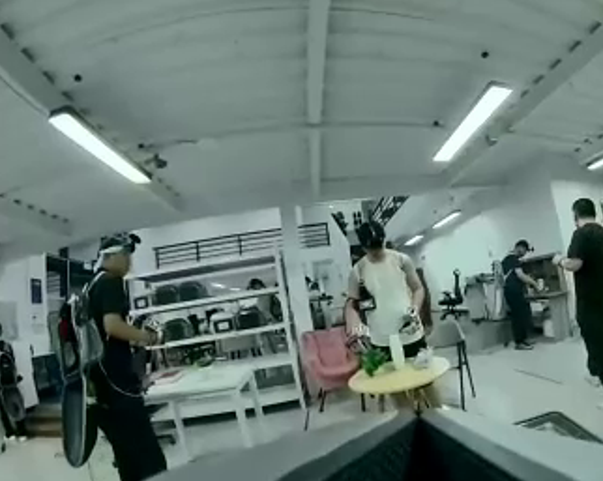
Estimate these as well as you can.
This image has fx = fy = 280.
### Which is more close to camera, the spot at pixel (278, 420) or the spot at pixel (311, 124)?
the spot at pixel (311, 124)

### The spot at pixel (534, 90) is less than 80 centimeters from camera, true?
no

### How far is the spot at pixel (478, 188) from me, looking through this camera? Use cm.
360 centimeters

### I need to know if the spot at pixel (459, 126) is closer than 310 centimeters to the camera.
yes

